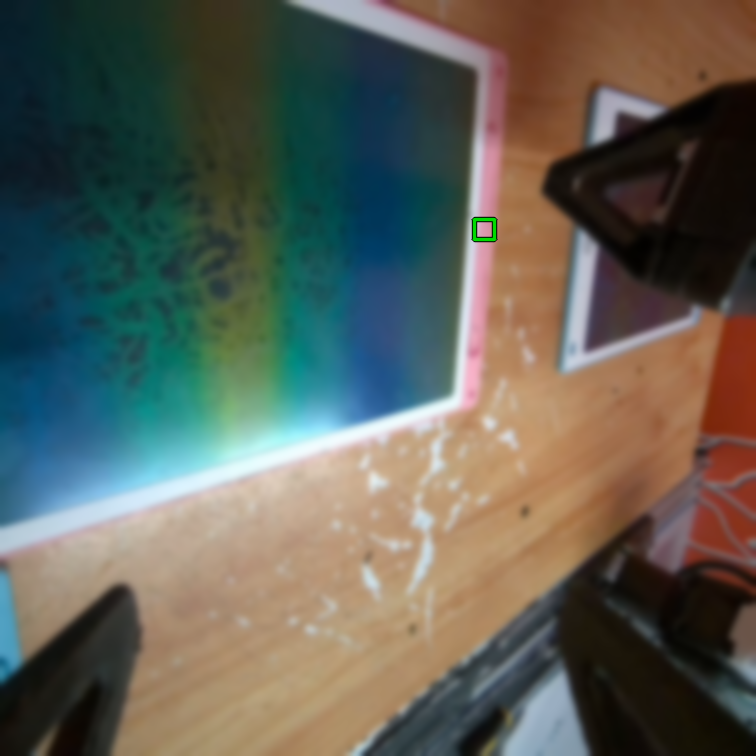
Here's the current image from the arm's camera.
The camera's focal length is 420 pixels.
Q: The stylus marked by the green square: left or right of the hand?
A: Right.
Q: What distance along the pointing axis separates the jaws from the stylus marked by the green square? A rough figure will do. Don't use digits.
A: Nineteen centimetres.
